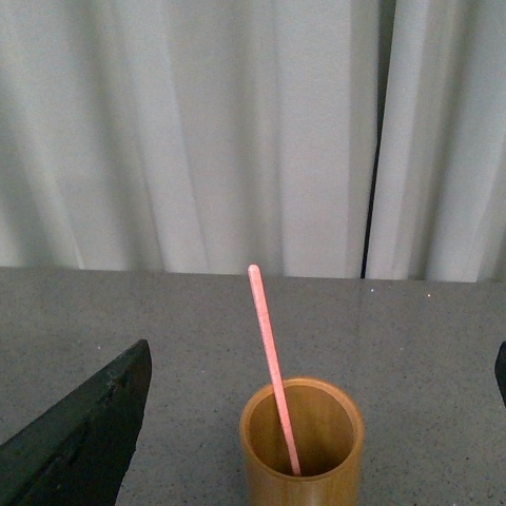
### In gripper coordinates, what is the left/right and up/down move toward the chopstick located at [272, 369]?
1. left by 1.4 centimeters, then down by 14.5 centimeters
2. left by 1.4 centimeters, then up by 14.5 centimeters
1. left by 1.4 centimeters, then down by 14.5 centimeters

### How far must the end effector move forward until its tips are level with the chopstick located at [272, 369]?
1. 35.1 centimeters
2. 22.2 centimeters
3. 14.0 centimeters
3. 14.0 centimeters

